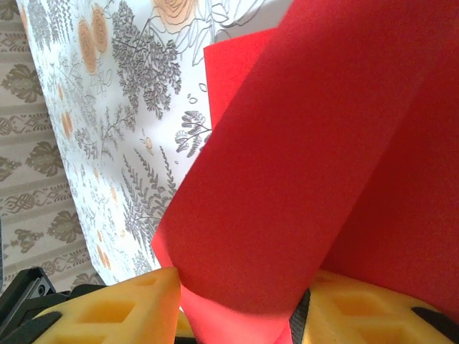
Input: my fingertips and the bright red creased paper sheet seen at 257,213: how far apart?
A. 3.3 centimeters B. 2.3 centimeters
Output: A
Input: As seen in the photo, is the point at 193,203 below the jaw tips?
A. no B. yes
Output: A
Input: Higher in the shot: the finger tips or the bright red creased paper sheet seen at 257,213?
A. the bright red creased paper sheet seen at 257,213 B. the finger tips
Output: A
